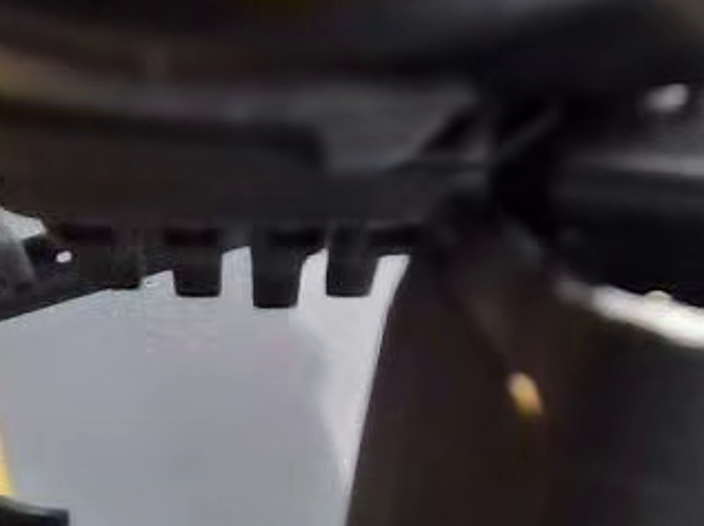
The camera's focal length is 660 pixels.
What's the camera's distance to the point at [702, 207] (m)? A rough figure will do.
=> 0.05m.
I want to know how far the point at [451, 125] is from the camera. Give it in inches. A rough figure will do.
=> 2in.
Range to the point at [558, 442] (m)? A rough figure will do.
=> 0.05m.
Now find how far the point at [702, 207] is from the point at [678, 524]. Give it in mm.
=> 24mm.
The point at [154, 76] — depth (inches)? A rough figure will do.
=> 2in.
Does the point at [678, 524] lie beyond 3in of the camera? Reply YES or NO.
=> NO.
